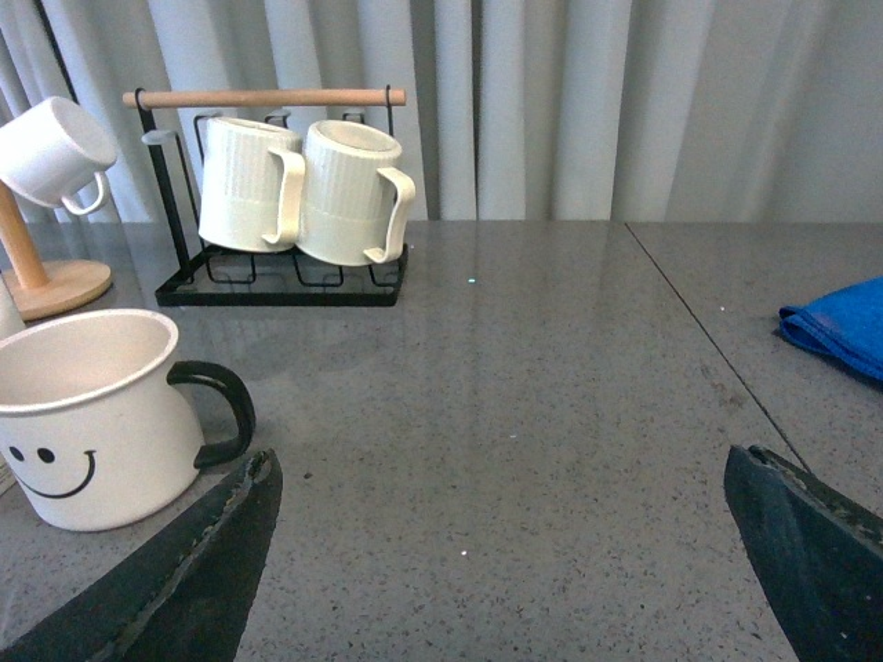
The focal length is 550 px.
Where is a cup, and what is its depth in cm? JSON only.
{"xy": [97, 415], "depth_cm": 25.0}
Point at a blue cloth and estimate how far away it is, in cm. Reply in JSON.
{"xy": [840, 330], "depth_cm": 40.6}
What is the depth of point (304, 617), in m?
0.244
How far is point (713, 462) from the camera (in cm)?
32.0
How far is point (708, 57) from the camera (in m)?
0.626
